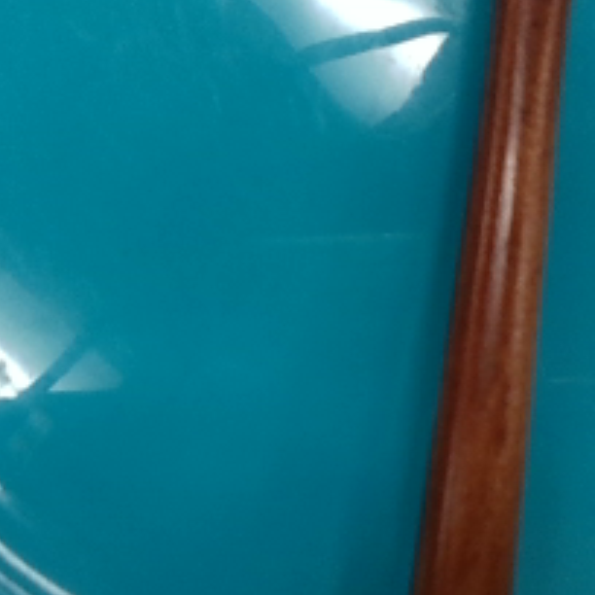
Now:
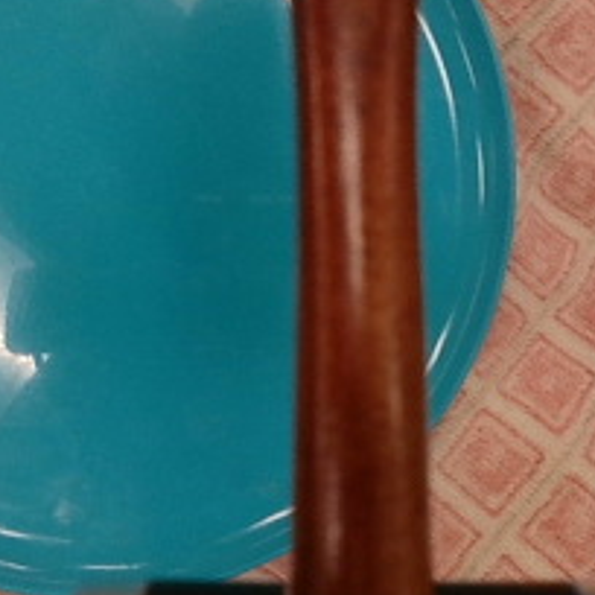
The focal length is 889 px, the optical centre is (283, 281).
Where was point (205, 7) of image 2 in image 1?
out of view
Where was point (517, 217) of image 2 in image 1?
out of view
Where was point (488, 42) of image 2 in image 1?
out of view
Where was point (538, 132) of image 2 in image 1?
out of view
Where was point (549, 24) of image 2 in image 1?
out of view
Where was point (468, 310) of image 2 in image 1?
out of view
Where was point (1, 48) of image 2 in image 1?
out of view
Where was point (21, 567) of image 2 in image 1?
out of view
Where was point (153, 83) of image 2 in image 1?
out of view
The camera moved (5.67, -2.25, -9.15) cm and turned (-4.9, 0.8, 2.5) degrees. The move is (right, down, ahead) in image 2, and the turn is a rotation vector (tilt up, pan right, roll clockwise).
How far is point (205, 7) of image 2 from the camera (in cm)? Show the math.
Same point in image 1: out of view, so can't triangulate
Estimated depth ≈ 19.4 cm
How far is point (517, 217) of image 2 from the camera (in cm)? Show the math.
Same point in image 1: out of view, so can't triangulate
Estimated depth ≈ 20.1 cm
